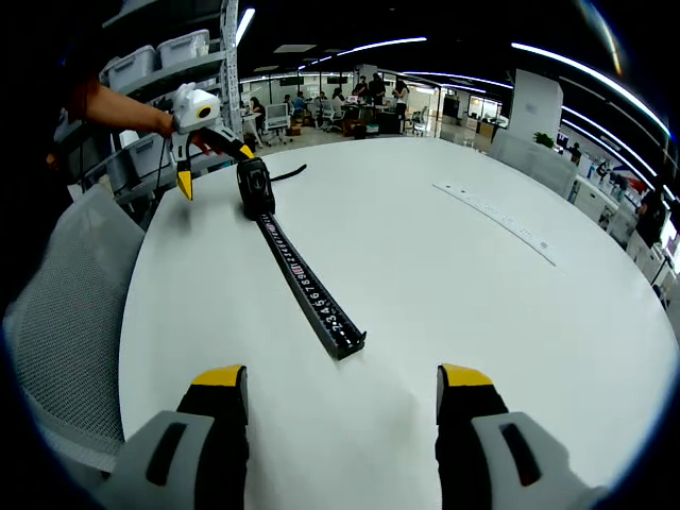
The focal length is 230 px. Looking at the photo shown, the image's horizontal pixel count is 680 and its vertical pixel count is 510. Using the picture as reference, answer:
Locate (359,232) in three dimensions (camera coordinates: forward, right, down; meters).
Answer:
(0.293, 0.021, -0.040)

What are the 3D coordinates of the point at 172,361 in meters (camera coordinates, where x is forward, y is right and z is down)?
(0.149, -0.159, 0.093)

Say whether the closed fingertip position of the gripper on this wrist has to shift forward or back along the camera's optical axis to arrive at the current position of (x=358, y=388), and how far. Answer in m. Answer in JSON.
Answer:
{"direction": "forward", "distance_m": 0.022}

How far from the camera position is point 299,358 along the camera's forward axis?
16.5 centimetres

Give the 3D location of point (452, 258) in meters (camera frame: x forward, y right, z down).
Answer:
(0.253, 0.133, -0.004)

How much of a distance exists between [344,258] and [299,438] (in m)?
0.188

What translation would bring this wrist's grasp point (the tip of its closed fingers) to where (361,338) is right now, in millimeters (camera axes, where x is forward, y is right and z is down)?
(40, 10, -3)

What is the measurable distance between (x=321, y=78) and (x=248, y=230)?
6.661 metres

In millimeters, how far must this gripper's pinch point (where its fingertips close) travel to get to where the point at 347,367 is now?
40

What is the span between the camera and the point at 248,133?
125.68 inches

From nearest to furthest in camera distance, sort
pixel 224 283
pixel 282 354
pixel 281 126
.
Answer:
pixel 282 354, pixel 224 283, pixel 281 126

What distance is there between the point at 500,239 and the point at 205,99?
517 mm

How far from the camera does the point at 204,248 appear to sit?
0.902 feet

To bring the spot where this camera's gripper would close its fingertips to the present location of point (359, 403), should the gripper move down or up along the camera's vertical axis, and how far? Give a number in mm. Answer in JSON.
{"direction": "down", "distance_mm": 39}

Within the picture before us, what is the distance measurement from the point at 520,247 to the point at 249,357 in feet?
1.273

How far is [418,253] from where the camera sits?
261 mm

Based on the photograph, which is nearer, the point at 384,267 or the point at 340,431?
the point at 340,431

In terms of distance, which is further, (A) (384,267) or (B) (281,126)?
(B) (281,126)

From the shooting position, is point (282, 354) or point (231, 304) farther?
point (231, 304)

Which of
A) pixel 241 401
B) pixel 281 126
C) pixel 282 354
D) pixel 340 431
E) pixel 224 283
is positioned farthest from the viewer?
pixel 281 126

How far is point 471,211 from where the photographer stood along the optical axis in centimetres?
34.7

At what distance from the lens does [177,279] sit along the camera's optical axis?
0.227 m

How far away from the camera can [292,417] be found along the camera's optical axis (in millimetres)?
129

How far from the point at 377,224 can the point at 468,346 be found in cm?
19.9

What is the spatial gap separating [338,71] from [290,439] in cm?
707.3

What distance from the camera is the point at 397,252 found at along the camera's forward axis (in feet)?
0.861

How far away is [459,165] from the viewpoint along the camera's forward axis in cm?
57.1
